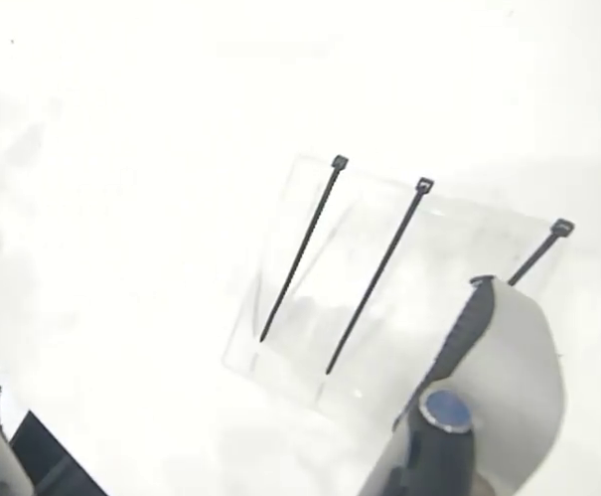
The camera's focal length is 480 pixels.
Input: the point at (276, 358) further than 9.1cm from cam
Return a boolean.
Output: True
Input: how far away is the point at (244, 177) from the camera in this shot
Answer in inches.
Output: 9.0in
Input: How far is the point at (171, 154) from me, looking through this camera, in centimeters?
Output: 23.7cm
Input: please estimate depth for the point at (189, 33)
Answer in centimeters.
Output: 23.4cm
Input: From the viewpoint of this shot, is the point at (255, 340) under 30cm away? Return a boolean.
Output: True
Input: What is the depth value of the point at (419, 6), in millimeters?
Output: 210mm
